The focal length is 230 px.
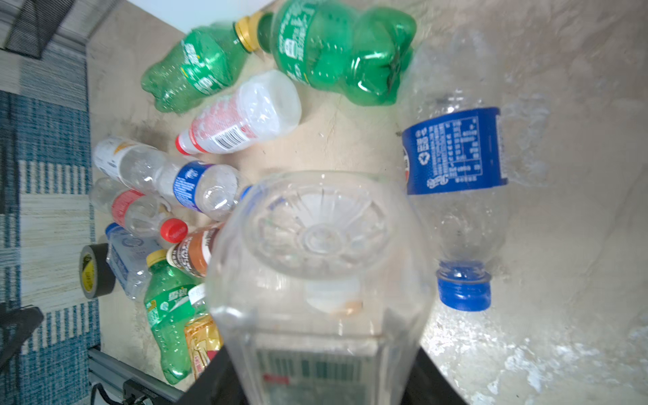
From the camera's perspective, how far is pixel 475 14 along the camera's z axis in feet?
0.554

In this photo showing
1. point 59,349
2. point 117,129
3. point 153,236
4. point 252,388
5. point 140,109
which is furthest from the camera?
point 59,349

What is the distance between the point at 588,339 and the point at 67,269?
875mm

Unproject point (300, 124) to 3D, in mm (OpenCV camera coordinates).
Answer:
(-21, -77, 246)

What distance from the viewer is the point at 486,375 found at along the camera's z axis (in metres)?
0.167

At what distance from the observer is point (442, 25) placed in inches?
7.05

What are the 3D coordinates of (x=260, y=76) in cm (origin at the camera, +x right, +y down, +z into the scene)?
(-5.2, -10.0, 19.7)

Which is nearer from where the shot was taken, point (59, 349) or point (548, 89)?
point (548, 89)

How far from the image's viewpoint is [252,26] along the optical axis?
217 millimetres

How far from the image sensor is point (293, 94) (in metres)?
0.213

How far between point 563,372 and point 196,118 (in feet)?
1.199

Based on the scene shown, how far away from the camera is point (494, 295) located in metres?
0.164

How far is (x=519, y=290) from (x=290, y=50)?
0.236 metres

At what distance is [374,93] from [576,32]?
12.7cm

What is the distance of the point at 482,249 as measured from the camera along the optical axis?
0.429 feet

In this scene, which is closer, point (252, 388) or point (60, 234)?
point (252, 388)

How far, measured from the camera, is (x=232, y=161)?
0.299 metres
